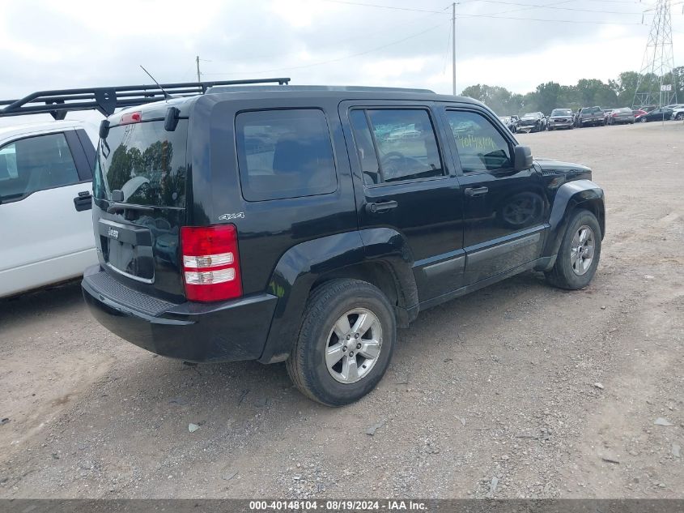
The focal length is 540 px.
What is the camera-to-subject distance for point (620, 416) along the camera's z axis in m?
3.20

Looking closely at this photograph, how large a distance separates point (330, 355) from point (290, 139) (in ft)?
4.38

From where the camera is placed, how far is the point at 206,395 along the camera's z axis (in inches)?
148

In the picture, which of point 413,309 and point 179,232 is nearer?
point 179,232

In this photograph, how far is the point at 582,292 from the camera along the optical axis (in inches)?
209

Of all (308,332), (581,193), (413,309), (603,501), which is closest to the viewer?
(603,501)

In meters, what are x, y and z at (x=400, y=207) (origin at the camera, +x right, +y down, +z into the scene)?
(0.39, -0.33, 3.63)

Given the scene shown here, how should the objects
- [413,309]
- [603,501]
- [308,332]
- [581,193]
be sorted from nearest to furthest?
[603,501] → [308,332] → [413,309] → [581,193]

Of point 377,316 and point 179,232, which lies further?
point 377,316

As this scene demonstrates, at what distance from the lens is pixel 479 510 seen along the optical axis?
2.55 metres

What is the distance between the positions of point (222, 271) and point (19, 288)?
335 cm

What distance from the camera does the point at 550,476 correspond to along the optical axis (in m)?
2.74

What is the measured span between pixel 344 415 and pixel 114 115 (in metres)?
2.55

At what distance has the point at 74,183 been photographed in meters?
5.46

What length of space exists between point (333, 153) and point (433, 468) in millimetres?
1907

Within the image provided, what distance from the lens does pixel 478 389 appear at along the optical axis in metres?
3.61

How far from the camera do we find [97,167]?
386 cm

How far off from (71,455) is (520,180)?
12.7 ft

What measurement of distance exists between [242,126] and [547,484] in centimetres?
246

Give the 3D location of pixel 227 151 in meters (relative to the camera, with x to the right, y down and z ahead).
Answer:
(-0.62, -0.56, 2.90)

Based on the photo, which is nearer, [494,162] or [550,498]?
[550,498]

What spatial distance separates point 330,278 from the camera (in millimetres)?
3414

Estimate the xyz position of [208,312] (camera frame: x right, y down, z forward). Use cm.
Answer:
(-71, 30, 286)
